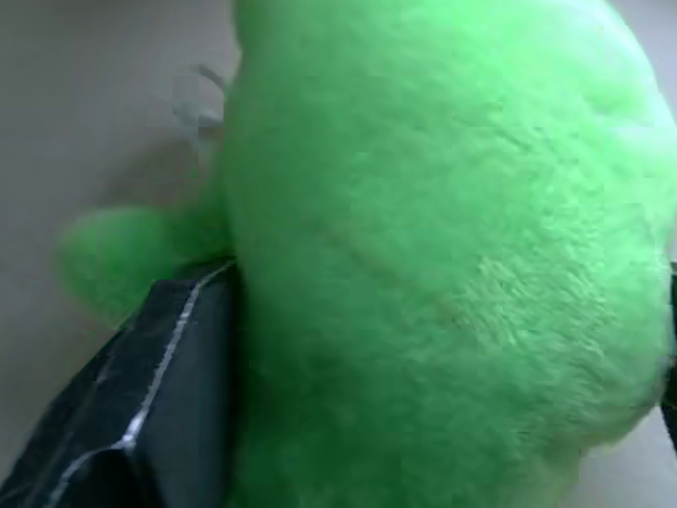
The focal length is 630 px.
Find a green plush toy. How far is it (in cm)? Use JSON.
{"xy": [443, 219], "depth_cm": 7.5}
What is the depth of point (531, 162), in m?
0.078
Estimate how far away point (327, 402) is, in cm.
7.5
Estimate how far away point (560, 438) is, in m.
0.073
